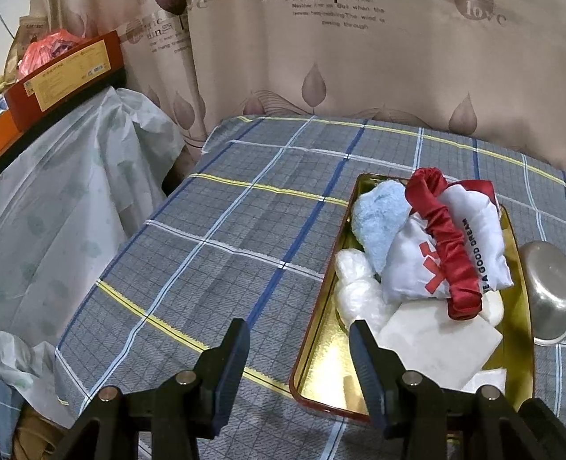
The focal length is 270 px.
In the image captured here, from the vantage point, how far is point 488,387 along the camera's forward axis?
5.6 centimetres

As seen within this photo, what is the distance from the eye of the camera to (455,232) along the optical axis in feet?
0.490

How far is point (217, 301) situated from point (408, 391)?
20.9cm

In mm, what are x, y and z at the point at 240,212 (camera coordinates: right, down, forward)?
(-53, -22, 335)

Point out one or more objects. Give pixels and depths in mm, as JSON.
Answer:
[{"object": "white pouch", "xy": [480, 234], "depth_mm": 135}, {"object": "white sponge", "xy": [436, 345], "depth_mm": 137}, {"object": "desk", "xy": [223, 256], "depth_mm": 286}, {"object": "red scrunchie", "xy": [449, 248], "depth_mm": 148}, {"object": "gold tray", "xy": [320, 371], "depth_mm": 186}, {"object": "blue cloth", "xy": [380, 221], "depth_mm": 241}]

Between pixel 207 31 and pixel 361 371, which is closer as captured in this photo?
pixel 361 371

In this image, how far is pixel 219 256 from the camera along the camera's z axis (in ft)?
0.941

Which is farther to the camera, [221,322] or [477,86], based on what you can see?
[477,86]

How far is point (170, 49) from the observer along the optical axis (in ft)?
1.334

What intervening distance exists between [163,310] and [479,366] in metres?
0.270

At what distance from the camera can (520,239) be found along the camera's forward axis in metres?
0.249

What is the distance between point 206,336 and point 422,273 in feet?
0.602

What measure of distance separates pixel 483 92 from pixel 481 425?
1.606 ft

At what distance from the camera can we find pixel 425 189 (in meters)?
0.167

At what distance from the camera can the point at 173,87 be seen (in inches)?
18.54

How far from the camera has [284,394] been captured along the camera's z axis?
0.179m

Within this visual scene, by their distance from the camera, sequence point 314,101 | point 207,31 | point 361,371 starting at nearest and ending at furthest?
point 361,371 < point 207,31 < point 314,101

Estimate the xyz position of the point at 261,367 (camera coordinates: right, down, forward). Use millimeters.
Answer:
(-18, 109, 197)
